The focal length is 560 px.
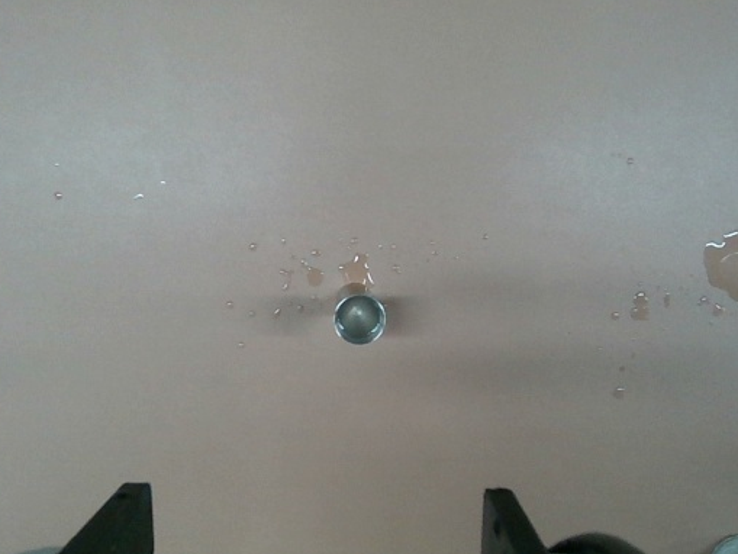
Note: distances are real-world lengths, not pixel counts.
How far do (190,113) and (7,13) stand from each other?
0.206 meters

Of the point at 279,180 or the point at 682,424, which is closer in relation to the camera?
the point at 279,180

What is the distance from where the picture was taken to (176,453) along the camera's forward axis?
0.638m

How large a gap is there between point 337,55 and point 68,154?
0.304 m

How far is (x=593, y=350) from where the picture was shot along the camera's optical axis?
65.6 centimetres

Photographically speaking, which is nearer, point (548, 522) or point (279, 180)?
point (279, 180)

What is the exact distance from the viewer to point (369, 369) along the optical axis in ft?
2.103

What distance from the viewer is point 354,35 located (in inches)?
23.59

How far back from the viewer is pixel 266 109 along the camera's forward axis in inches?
23.68

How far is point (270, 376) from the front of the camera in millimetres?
635

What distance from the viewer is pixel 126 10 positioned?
1.907 ft

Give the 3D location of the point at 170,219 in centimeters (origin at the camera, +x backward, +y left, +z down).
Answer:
(-60.8, 21.6, -6.2)

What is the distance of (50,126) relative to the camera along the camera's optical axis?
23.19 inches

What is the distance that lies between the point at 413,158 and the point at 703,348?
409 millimetres

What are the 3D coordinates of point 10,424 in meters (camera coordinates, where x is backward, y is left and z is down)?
(-0.622, 0.411, 0.169)

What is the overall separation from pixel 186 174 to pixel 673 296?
1.858 ft

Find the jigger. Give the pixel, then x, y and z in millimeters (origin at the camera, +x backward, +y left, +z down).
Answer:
[360, 318], at (-523, 8, 39)
